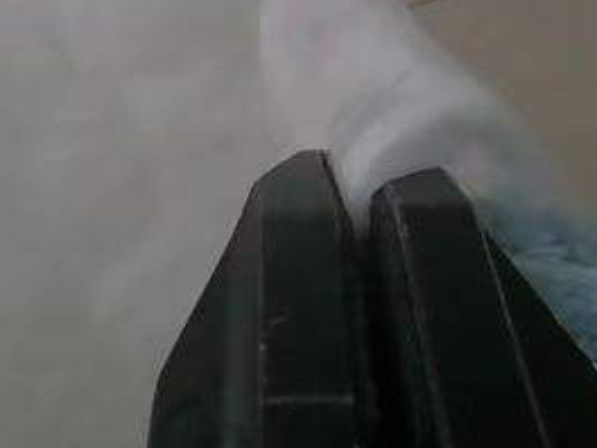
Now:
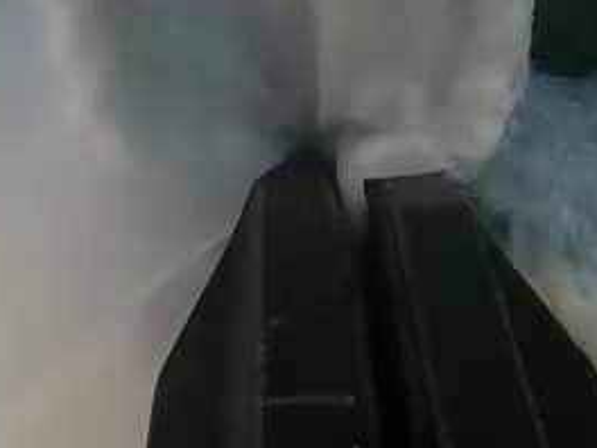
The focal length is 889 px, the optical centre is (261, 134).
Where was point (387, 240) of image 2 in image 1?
on the gripper
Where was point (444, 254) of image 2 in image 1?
on the gripper
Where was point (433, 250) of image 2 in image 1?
on the gripper
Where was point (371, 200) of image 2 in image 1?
on the gripper
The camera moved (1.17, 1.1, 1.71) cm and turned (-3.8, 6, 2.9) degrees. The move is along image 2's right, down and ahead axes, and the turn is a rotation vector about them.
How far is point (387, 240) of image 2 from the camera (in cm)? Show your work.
Match in image 1: it moves with the camera, so can't triangulate
Depth ~ 7.4 cm
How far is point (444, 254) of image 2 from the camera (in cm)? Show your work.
Match in image 1: it moves with the camera, so can't triangulate
Depth ~ 7.2 cm
